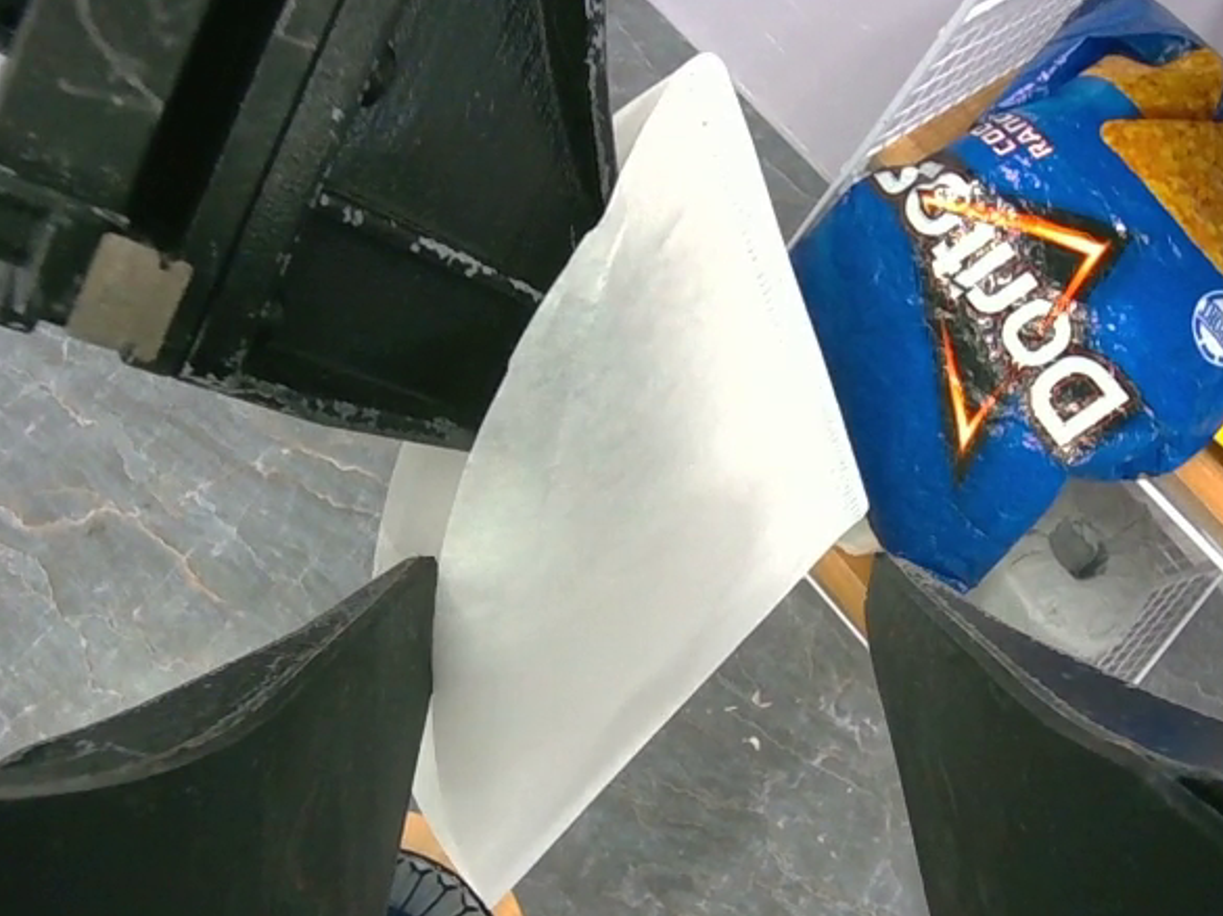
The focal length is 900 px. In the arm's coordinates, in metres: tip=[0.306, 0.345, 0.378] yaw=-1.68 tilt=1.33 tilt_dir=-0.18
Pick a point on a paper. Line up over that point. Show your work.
Paper: pixel (647, 496)
Spot straight below the gripper: (634, 600)
Error right in the image ≈ -0.002 m
Error up in the image ≈ 0.015 m
Image right, in the arm's axes = (cos(yaw), sin(yaw)) = (cos(-1.68), sin(-1.68)) = (-0.109, -0.994)
Image up, in the arm's axes = (-sin(yaw), cos(yaw)) = (0.994, -0.109)
Move = error right × image right + error up × image up = -0.002 × (-0.109, -0.994) + 0.015 × (0.994, -0.109) = (0.015, 0.000) m
New position = tip + move = (0.306, 0.345) + (0.015, 0.000) = (0.321, 0.345) m
Distance to move = √(0.015² + 0.000²) = 0.015 m
Lined up before the move (within 0.02 m)? 0.015 < 0.02, so yes
